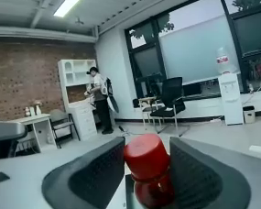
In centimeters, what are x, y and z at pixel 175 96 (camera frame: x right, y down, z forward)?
(82.0, -12.4, 246.5)

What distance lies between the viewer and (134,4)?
283.2 cm

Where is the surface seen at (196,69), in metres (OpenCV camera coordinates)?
(1.440, -0.710, 2.735)

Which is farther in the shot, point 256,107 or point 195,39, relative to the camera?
point 195,39

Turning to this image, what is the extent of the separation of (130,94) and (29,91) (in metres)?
2.46

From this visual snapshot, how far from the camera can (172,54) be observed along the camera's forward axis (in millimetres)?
2996

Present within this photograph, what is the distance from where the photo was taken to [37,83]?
3.04m

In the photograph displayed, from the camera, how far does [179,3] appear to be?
248.9cm

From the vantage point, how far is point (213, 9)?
2.10m

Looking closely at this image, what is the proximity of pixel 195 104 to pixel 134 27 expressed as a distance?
264.5cm

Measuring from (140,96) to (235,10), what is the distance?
3153 mm

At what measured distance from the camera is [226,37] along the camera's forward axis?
6.969 ft

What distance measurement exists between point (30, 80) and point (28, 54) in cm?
62.0

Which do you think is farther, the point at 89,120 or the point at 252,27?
the point at 89,120

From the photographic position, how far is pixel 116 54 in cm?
369.2

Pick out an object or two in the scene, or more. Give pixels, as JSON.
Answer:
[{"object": "small bottle", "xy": [148, 166]}]

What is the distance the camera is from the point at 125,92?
12.400 ft
